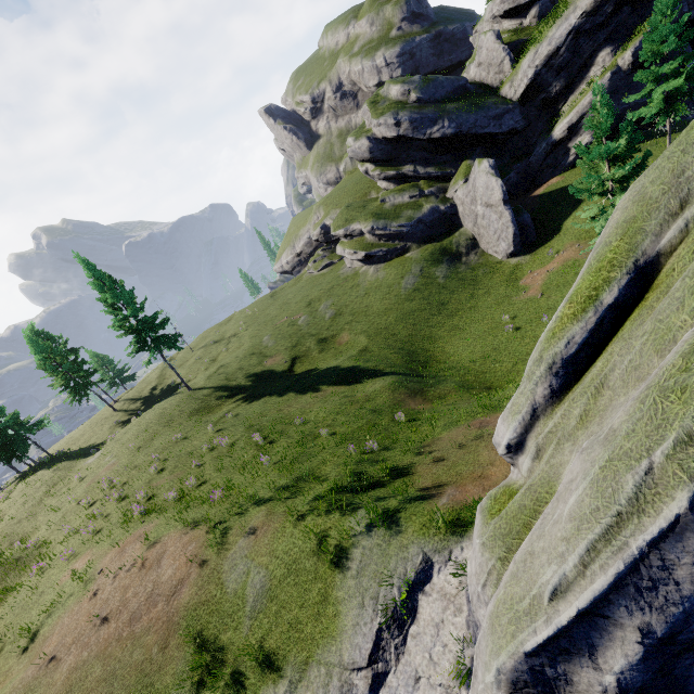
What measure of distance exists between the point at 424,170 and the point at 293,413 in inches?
1218

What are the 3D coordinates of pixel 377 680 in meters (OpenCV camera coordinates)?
(0.71, 7.65, 7.96)

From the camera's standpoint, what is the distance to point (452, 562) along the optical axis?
8.49 meters

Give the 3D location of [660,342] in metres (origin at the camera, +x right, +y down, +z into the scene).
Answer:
(3.30, -0.05, 3.65)

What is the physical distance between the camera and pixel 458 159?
125ft

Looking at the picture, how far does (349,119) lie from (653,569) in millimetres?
72760

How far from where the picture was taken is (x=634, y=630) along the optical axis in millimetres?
3293

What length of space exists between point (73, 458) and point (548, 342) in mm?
42414

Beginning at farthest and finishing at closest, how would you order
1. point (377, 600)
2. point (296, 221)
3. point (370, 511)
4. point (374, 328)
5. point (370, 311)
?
point (296, 221), point (370, 311), point (374, 328), point (370, 511), point (377, 600)

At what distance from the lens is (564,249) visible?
28.2 meters

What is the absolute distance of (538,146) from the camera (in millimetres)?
34219

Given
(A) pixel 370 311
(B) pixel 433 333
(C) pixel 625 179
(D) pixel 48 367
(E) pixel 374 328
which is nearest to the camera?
(C) pixel 625 179

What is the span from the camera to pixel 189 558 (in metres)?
13.0

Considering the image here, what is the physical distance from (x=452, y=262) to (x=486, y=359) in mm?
14660

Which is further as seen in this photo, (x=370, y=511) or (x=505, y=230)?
(x=505, y=230)

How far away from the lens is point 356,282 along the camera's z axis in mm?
40500

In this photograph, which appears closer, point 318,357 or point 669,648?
point 669,648

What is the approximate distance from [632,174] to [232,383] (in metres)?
32.9

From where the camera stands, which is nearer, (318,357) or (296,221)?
(318,357)

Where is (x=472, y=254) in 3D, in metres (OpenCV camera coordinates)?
(12.89, -9.54, 35.72)

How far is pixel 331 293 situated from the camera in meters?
41.7

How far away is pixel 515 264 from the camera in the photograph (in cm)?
3153

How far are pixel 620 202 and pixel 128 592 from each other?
62.6 ft
